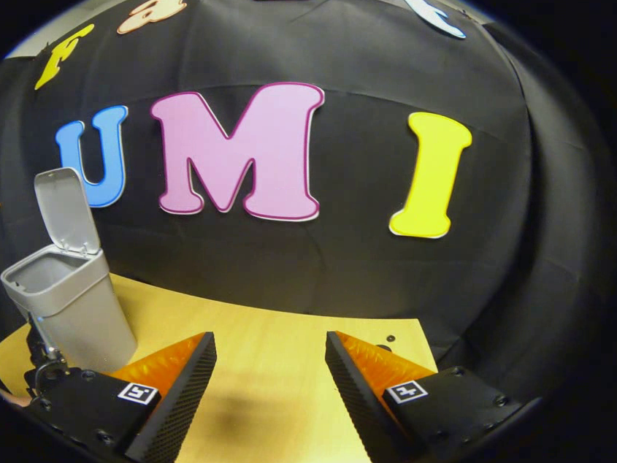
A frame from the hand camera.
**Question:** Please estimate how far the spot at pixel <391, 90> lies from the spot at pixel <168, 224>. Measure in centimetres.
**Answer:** around 61.5 cm

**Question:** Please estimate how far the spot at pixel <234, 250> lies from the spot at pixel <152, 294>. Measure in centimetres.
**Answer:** around 38.2 cm

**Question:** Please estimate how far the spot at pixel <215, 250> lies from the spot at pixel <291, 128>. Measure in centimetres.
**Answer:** around 36.4 cm

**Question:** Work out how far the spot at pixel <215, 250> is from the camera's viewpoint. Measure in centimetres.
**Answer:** around 53.3 cm

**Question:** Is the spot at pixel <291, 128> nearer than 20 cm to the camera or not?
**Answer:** no

